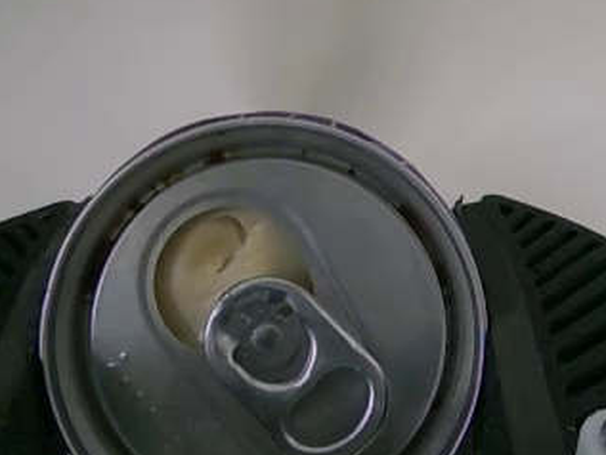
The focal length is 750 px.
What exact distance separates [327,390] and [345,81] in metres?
0.24

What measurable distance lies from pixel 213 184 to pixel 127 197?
11 mm

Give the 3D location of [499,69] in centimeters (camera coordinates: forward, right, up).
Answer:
(31.9, 8.6, 6.9)

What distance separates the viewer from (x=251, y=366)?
0.303 feet

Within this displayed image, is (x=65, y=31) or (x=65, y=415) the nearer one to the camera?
(x=65, y=415)

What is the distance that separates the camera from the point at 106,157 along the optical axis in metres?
0.32

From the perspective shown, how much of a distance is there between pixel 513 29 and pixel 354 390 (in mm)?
263

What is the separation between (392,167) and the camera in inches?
3.72

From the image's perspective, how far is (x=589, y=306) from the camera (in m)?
0.09

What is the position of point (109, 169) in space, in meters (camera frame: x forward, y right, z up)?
(0.315, -0.080, 0.025)

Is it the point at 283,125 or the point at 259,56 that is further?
the point at 259,56

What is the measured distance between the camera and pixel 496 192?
0.32 m

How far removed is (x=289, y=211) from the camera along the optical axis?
0.313 feet

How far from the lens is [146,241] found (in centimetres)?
9.5

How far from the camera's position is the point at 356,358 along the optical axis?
3.56 inches

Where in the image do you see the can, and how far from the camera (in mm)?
(268, 346), 92 mm

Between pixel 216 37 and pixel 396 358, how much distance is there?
244 millimetres

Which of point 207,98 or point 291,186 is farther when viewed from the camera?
point 207,98
